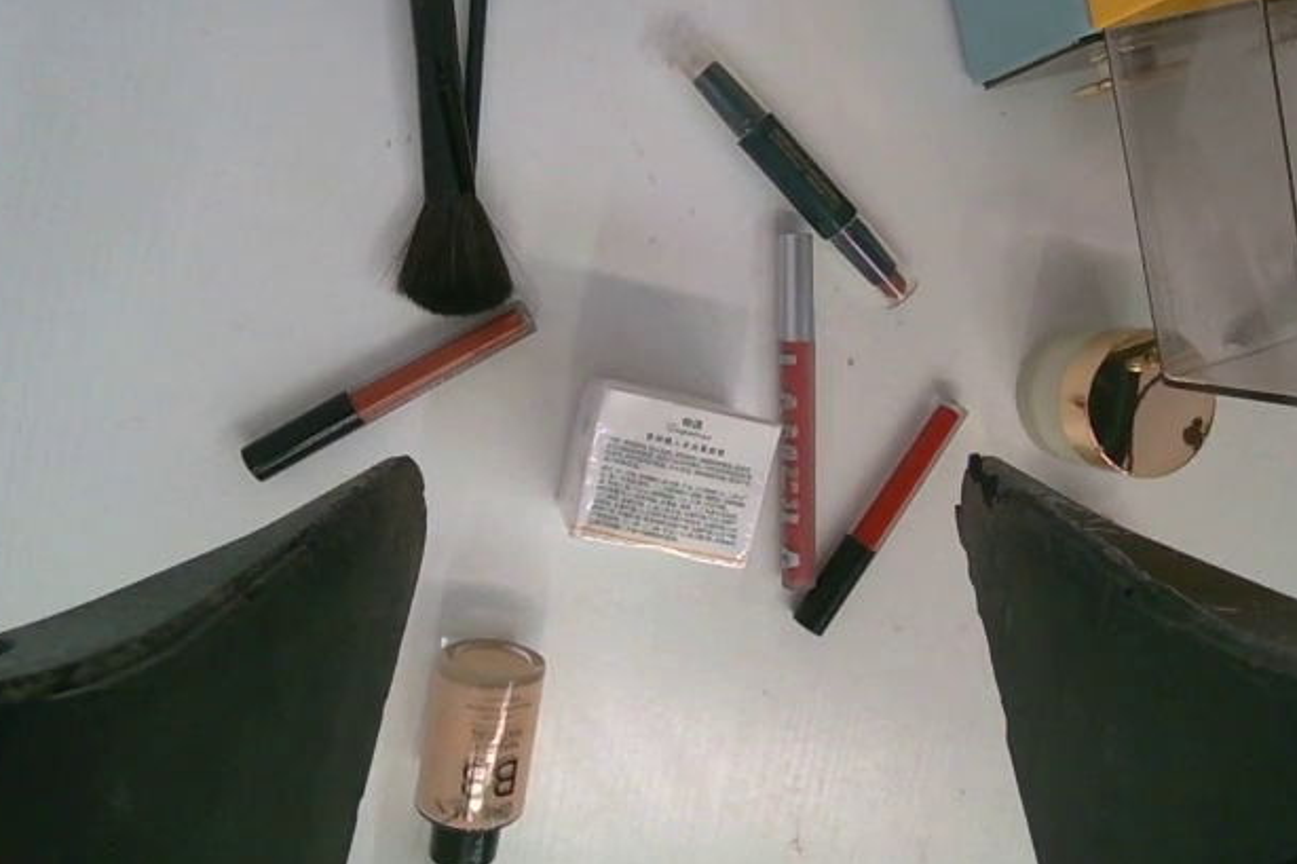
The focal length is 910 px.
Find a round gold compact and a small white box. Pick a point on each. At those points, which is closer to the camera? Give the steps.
Round gold compact: at (1107, 419), depth ~ 32.9 cm
Small white box: at (672, 459), depth ~ 28.0 cm
Compare the depths: 28.0 < 32.9
Closer: small white box
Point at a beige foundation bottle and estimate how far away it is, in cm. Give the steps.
Pixel: (486, 681)
Edge pixels: (423, 749), (530, 763)
Apparent size = sqrt((530 - 423)**2 + (763 - 749)**2) = 108 px
True size ~ 3.5 cm
Distance from the camera = focal length * true size / apparent size = 910 * 3.5 / 108 = 29.5 cm
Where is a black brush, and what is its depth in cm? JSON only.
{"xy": [455, 282], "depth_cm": 30.3}
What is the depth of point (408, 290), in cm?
30.1
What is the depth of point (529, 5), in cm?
31.7
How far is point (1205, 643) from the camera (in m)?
0.08
